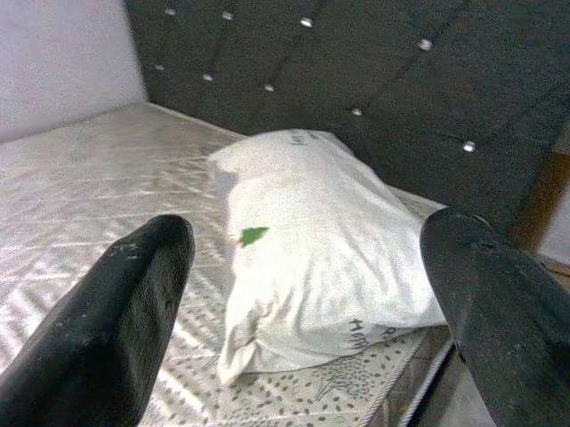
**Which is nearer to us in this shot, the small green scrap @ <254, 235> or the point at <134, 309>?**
The point at <134, 309>

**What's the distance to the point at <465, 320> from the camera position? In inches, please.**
Roughly 3.2 in

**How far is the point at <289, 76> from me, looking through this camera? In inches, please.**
Roughly 37.4 in

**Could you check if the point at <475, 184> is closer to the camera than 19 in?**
No

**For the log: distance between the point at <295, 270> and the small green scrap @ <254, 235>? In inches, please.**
Roughly 3.8 in

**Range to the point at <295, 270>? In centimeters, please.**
Roughly 48.4 cm

